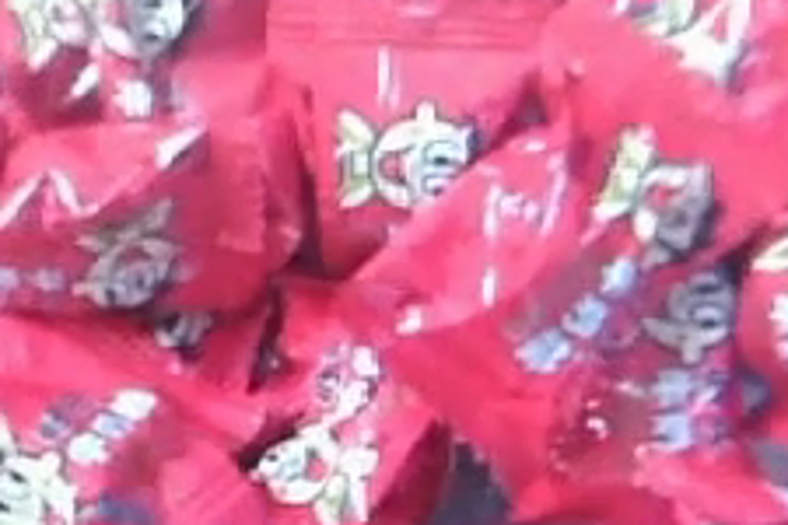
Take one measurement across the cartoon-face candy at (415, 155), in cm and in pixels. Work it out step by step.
Actual span ≈ 1.4 cm
Opposite edges: (334, 162), (470, 151)
Span in the image = √((470 - 334)² + (162 - 151)²) = 136 px
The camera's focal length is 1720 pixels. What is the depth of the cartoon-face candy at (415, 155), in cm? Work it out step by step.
Distance = focal length × actual span / span in the image = 1720 × 1.4 / 136 = 17.7 cm
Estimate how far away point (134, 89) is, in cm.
18.2
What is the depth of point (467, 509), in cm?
19.1
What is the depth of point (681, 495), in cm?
17.8
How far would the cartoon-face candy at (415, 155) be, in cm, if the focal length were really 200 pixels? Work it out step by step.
Distance = focal length × actual span / span in the image = 200 × 1.4 / 136 = 2.1 cm
